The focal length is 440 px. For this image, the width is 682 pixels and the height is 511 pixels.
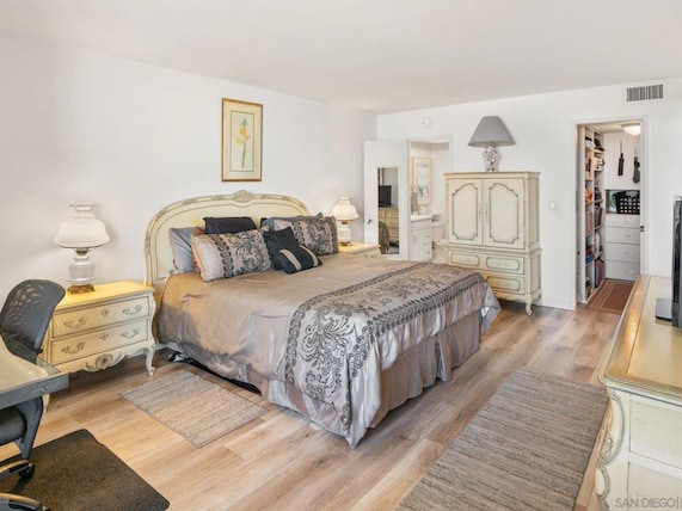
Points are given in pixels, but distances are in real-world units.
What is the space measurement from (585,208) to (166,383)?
17.0 feet

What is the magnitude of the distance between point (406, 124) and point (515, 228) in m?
2.12

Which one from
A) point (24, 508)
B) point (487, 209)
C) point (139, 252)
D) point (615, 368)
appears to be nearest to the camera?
point (615, 368)

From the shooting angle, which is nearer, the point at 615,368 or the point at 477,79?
the point at 615,368

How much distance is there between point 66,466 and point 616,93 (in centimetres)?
572

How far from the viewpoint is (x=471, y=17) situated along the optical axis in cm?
280

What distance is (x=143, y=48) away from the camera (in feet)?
10.8

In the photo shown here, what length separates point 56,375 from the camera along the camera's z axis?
5.05 feet

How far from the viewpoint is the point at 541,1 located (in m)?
2.61

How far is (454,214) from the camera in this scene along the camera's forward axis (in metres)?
5.58

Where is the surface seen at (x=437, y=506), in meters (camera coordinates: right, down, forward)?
(0.44, 1.14, 2.03)

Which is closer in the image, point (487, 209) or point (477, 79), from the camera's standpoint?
point (477, 79)

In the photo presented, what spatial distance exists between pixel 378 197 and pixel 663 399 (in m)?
4.80

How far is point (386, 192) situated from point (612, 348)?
14.6ft

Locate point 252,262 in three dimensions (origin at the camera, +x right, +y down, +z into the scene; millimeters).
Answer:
(-751, 56, 3729)

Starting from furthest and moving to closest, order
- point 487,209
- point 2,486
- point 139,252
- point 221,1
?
point 487,209
point 139,252
point 221,1
point 2,486

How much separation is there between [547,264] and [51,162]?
5.15 metres

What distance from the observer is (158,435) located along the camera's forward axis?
2.60 m

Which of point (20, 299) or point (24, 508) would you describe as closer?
point (24, 508)

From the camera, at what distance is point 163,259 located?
3.91 metres

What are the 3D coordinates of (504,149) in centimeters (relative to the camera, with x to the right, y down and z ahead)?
(200, -129, 550)

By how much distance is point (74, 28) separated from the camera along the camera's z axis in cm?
286

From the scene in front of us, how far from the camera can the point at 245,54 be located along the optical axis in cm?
348
